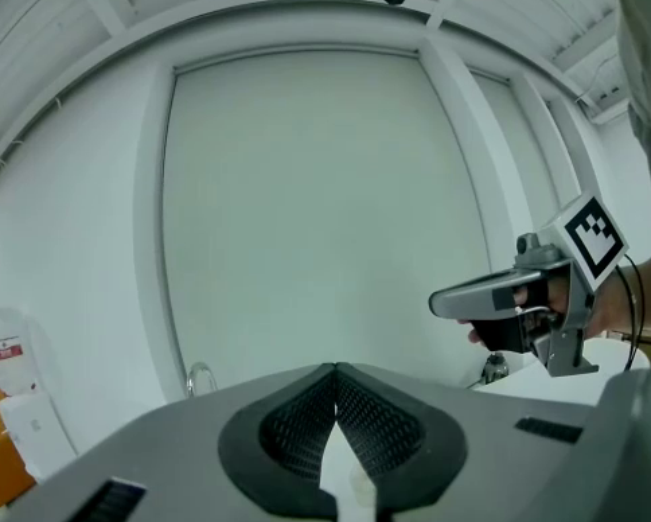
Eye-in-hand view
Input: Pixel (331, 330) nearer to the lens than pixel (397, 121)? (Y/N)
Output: Y
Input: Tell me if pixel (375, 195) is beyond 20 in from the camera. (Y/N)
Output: Y
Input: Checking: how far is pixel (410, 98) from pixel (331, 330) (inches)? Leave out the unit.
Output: 50.6
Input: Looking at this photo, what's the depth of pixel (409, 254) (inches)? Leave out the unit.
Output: 32.8
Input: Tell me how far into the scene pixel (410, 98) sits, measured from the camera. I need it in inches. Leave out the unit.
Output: 36.2
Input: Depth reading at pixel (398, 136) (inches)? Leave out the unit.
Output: 34.8
